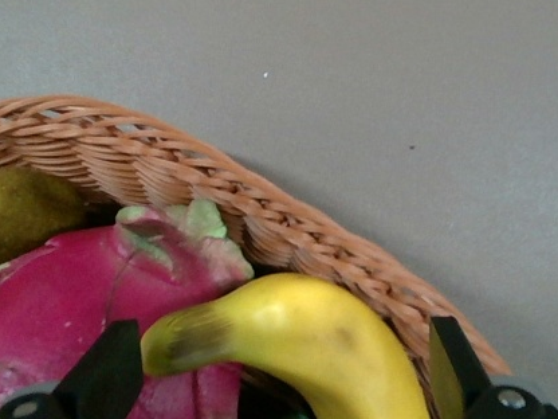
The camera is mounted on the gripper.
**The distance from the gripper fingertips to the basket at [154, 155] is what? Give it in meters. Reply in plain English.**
The straight-line distance between the gripper tips and the basket at [154, 155] is 0.088 meters.

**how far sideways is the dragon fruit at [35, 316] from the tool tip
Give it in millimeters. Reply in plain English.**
The arm's lateral step to align the jaws with the dragon fruit at [35, 316] is 79 millimeters left.

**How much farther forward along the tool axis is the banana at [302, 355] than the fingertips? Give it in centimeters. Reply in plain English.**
The gripper's remaining advance to be level with the banana at [302, 355] is 0.9 centimeters.

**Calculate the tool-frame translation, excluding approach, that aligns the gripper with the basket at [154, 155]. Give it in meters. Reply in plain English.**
The alignment correction needed for the basket at [154, 155] in the tool frame is 0.054 meters left and 0.049 meters up.

